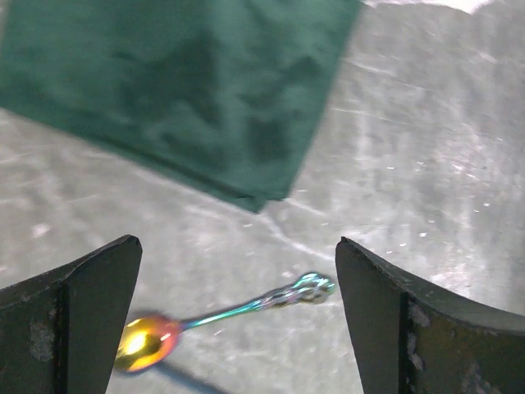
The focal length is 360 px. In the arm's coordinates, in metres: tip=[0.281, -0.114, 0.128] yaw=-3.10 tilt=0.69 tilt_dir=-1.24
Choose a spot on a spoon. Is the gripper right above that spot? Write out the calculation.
Spoon: pixel (232, 312)
Going straight down, the gripper lands at: (280, 187)
Offset right in the image ≈ -0.037 m
Offset up in the image ≈ -0.109 m
Image right, in the arm's axes = (cos(yaw), sin(yaw)) = (cos(-3.10), sin(-3.10)) = (-0.999, -0.042)
Image up, in the arm's axes = (-sin(yaw), cos(yaw)) = (0.042, -0.999)
Move = offset right × image right + offset up × image up = -0.037 × (-0.999, -0.042) + (-0.109) × (0.042, -0.999) = (0.032, 0.110) m
Goal = tip + move = (0.281, -0.114) + (0.032, 0.110) = (0.313, -0.004) m
Distance to move = √(0.032² + 0.110²) = 0.115 m
Lined up (within 0.02 m)? 0.115 ≥ 0.02, so no
